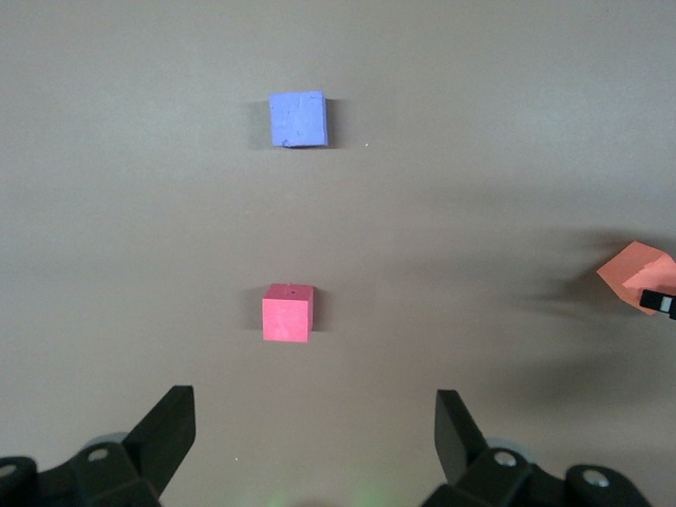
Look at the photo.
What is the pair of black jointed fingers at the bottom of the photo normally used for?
Gripping and picking up objects
Give me the depth of point (273, 335). (in m)
0.541
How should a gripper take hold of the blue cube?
Gently, by two opposite sides
What distance separates the pinkish-red cube @ (288, 314) from point (144, 237)? (in m)
0.235
Need the closer of the spot @ (297, 117) and point (371, 480) to the camera.
spot @ (297, 117)
Depth to the pinkish-red cube @ (288, 314), please. (in m)
0.532
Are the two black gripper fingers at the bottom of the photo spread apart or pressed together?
The two black gripper fingers are spread apart.
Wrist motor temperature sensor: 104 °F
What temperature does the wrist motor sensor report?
104 °F
